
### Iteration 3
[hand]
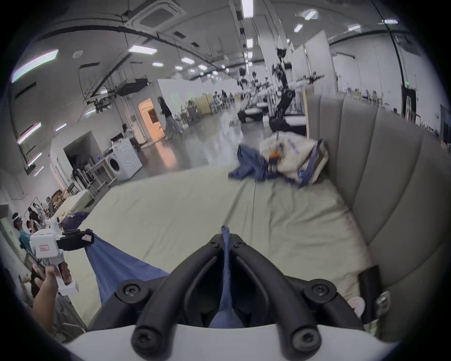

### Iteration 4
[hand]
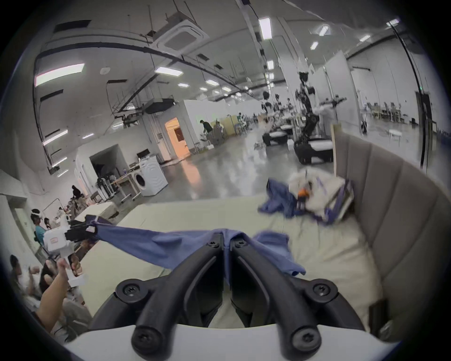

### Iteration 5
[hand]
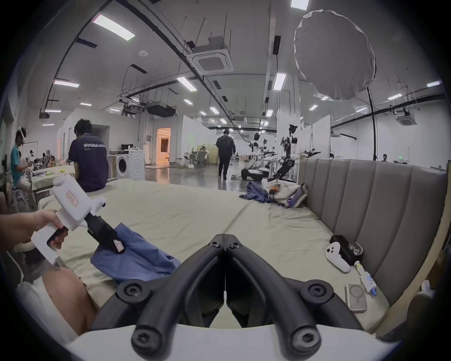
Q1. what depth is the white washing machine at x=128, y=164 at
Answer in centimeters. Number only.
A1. 261.8

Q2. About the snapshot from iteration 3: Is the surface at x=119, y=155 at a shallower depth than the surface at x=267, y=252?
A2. no

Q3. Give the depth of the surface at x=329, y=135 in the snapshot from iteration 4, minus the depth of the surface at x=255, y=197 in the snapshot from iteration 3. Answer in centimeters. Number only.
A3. 205.2

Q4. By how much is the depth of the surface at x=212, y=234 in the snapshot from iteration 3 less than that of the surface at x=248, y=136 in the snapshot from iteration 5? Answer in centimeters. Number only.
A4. 688.3

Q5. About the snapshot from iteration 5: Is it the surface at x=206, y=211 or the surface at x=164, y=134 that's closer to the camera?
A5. surface at x=206, y=211

